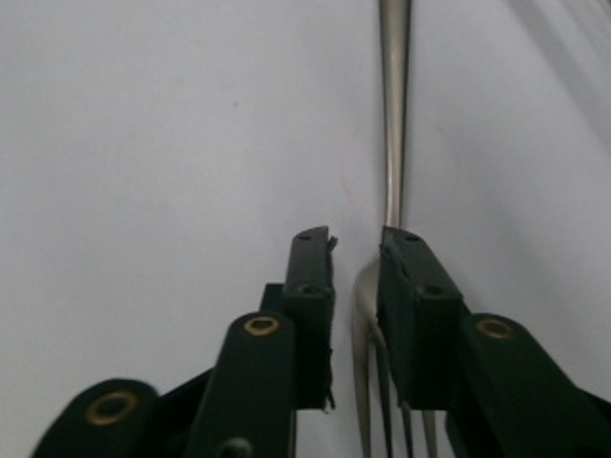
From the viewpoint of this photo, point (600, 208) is 13 cm away.
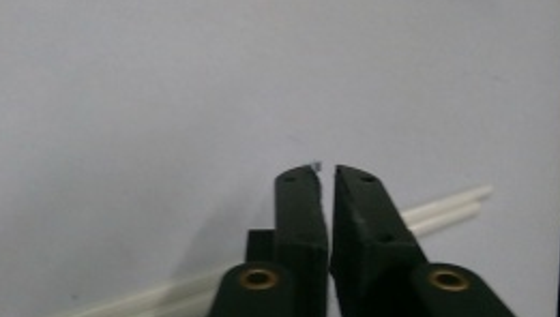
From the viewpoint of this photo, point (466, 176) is 16 cm away.
